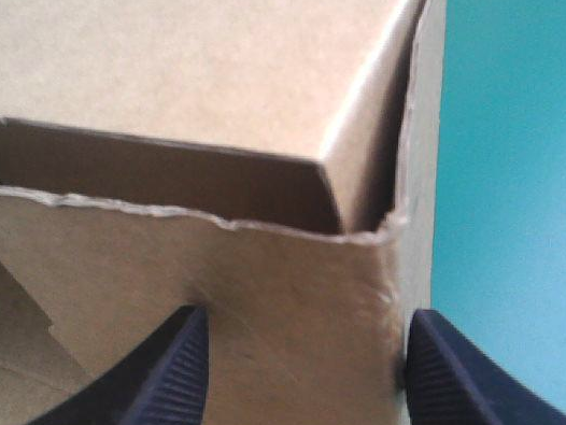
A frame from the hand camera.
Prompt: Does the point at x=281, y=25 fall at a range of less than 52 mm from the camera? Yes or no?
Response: no

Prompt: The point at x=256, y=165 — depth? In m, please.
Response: 0.094 m

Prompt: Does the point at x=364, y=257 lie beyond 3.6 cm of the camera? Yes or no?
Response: yes

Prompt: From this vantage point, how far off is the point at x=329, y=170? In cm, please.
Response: 8.9 cm

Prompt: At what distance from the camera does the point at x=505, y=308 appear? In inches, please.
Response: 10.4 in

